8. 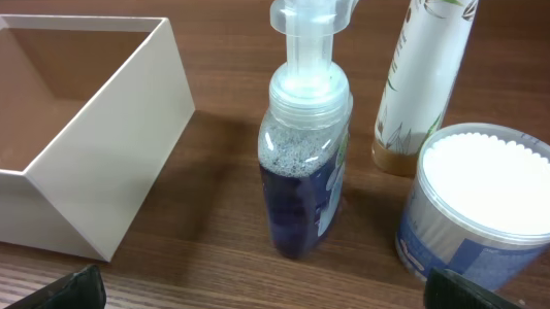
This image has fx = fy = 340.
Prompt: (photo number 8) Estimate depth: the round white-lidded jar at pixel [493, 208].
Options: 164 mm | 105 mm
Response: 164 mm

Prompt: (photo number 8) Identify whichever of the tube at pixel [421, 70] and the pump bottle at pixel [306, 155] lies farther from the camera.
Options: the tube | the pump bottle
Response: the tube

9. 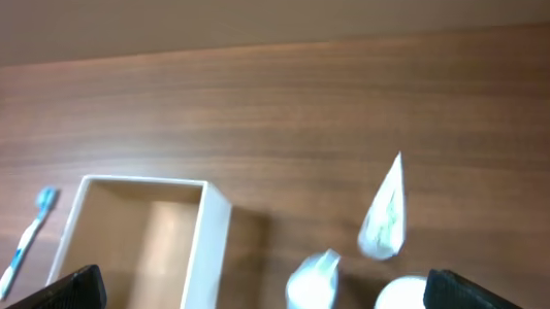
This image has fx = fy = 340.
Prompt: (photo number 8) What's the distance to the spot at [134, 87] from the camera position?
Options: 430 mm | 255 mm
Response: 255 mm

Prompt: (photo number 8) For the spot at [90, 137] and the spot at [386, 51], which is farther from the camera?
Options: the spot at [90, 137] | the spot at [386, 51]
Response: the spot at [386, 51]

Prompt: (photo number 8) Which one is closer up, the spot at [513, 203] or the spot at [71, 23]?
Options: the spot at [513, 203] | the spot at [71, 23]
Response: the spot at [513, 203]

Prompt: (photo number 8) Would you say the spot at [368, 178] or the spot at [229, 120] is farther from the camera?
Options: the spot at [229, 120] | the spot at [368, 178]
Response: the spot at [229, 120]

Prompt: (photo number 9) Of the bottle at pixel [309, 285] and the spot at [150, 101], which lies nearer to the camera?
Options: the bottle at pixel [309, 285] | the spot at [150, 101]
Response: the bottle at pixel [309, 285]

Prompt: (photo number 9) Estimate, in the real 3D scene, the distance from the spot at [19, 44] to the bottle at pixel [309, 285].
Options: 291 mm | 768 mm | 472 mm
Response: 768 mm

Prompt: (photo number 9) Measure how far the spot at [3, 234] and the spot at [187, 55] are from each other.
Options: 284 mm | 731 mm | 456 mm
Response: 456 mm

